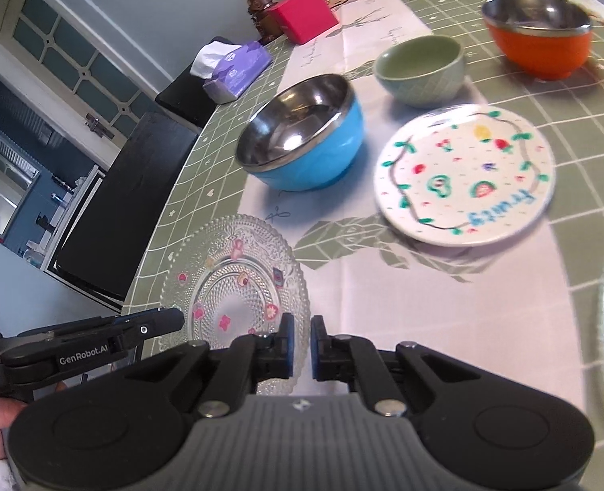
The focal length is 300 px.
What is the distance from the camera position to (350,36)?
1.579 ft

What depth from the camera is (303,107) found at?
0.288m

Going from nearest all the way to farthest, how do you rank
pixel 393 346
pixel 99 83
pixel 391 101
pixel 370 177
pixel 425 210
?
1. pixel 393 346
2. pixel 425 210
3. pixel 370 177
4. pixel 391 101
5. pixel 99 83

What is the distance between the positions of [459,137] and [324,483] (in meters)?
0.258

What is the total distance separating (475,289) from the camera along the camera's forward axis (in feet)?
0.529

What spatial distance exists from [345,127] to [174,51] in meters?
1.197

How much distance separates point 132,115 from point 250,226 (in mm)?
1752

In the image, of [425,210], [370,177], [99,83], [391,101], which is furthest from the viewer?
[99,83]

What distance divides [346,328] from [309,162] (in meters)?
0.127

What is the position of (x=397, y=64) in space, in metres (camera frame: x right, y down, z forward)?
(0.102, -0.195, 0.270)

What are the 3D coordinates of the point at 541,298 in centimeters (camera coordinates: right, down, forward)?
(14.0, 3.0, 13.2)

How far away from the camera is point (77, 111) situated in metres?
1.392

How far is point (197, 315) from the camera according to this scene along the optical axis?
0.196m

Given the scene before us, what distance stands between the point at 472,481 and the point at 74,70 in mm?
2005

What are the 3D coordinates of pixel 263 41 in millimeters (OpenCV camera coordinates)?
(-125, -674, 824)

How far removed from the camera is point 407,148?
242 millimetres

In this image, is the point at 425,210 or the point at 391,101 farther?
the point at 391,101

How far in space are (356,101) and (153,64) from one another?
1266 millimetres

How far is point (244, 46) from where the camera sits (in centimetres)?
59.4

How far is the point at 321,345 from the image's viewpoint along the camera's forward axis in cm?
9.8

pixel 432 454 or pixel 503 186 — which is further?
pixel 503 186

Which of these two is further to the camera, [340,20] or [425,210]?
[340,20]

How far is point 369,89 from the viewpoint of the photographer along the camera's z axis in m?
0.340
